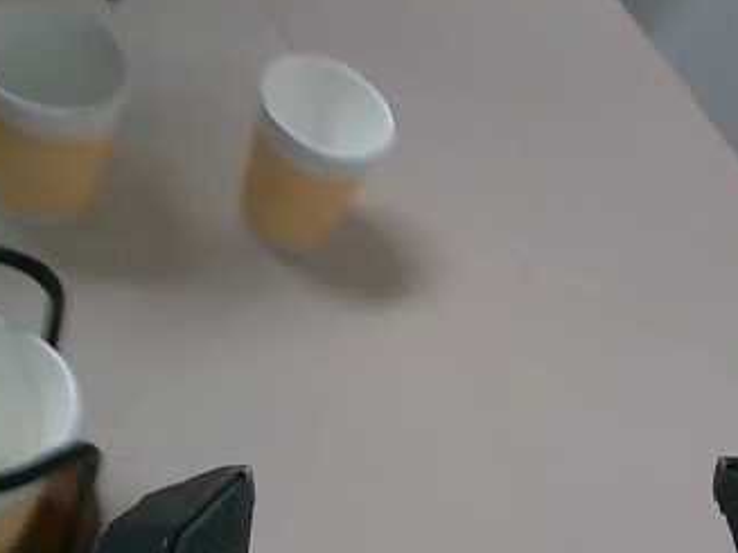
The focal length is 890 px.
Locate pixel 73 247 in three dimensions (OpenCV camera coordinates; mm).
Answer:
(-143, -14, 438)

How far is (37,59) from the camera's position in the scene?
433mm

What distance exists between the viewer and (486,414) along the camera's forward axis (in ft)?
1.570

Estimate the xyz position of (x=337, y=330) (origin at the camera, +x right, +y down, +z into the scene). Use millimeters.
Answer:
(-16, 29, 473)

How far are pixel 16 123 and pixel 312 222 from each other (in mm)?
154

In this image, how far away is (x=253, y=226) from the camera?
49.2 cm

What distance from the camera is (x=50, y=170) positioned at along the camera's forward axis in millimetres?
419

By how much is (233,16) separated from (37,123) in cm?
23.1

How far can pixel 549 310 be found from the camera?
549 millimetres

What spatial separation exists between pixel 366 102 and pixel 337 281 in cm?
9.6

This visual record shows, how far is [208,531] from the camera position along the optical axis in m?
0.083

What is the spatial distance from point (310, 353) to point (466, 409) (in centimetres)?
9.0

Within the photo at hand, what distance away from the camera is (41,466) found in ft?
0.785

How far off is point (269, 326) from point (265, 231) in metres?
0.061

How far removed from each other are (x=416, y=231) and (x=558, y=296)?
3.99 inches

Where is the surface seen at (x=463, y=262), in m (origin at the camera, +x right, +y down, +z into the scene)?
(0.058, -0.007, 0.543)

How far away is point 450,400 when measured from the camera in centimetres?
47.5

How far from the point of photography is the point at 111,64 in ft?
1.416
